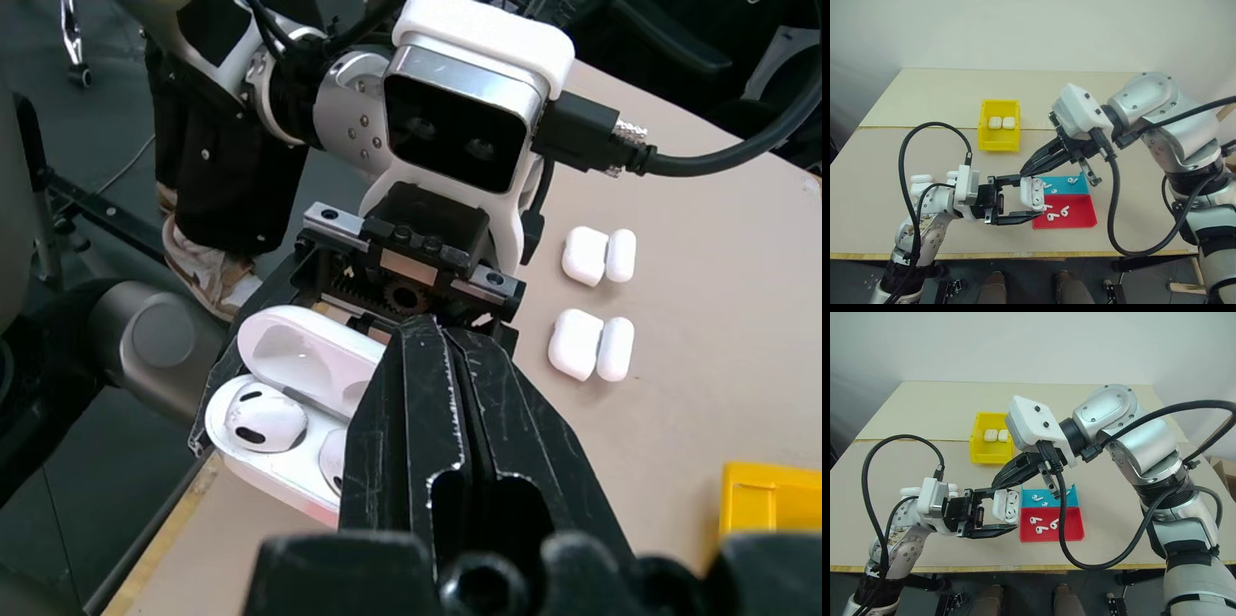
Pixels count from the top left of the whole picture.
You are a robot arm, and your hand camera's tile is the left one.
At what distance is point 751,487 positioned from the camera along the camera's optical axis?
300 mm

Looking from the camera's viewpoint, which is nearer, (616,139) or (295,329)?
(295,329)

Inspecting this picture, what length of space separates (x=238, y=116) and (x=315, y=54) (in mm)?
72

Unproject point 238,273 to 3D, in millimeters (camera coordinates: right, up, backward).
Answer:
(-298, 55, -907)

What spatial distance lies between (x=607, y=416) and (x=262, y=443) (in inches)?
11.76

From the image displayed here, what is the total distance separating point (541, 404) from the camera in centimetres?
6.9

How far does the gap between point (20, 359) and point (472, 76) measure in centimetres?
40.8

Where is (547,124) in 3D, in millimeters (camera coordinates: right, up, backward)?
(39, 49, -138)

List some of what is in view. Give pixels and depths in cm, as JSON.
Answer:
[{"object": "case", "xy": [291, 386], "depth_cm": 11.3}]

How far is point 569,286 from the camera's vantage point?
401 millimetres

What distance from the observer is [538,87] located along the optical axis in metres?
0.123

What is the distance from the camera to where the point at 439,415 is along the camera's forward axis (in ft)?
0.210

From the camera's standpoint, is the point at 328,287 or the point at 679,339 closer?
the point at 328,287

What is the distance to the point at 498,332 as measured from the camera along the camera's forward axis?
6.29 inches

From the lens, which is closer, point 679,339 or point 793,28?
point 679,339

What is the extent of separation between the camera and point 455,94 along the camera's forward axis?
120 millimetres

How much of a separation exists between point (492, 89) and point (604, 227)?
1.184 ft

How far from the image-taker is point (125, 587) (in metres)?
0.243
